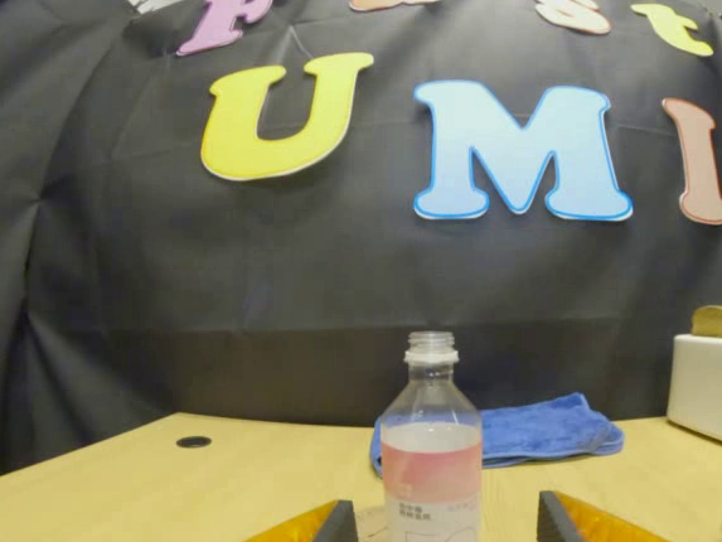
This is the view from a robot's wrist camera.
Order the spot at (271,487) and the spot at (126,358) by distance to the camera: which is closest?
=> The spot at (271,487)
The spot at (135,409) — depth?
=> 754 mm
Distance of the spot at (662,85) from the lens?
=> 625 mm
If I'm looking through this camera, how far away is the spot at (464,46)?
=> 718 mm
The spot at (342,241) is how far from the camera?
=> 692 mm
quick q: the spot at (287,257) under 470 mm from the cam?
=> No
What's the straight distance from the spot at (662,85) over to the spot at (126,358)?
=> 1355 mm
